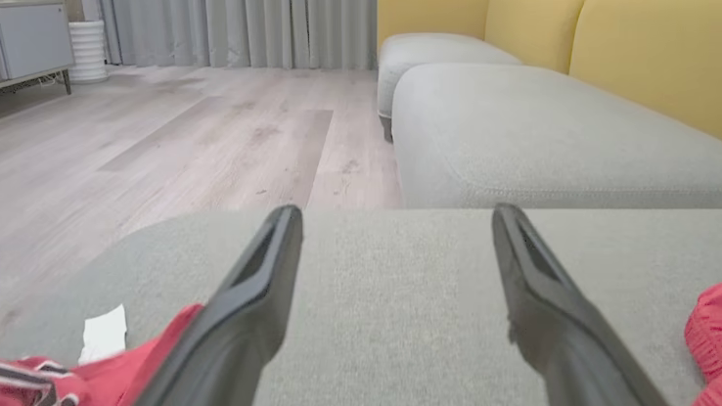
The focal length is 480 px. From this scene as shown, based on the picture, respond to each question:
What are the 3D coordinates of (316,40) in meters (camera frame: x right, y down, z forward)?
(-0.341, -1.266, 3.698)

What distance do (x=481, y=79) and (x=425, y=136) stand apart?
16.31 inches

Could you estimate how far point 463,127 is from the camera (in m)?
0.860

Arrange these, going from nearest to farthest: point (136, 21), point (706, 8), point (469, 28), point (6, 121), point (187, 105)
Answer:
1. point (706, 8)
2. point (6, 121)
3. point (187, 105)
4. point (469, 28)
5. point (136, 21)

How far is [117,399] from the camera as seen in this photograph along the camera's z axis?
0.250m

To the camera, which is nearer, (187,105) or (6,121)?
(6,121)

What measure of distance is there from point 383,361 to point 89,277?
0.866ft

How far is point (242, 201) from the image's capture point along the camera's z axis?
4.693ft

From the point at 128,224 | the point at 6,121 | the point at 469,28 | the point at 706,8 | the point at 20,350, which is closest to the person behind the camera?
the point at 20,350

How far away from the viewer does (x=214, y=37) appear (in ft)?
12.142

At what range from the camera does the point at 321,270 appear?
37.6 centimetres

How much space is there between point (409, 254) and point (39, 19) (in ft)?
9.140

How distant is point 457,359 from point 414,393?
36 mm

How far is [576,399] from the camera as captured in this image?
0.066 m

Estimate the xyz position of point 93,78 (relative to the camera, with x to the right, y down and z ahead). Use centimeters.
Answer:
(-166.9, -78.0, 305.1)

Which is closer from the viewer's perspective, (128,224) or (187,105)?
(128,224)

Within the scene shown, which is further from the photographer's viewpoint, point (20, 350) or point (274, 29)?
point (274, 29)

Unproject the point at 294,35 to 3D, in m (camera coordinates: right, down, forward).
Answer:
(-0.507, -1.299, 3.693)

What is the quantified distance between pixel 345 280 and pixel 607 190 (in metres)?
0.454

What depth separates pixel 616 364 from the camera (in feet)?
0.212

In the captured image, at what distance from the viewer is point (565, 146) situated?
2.386ft

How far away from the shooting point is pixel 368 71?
3653mm

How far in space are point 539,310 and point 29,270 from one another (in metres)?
1.276
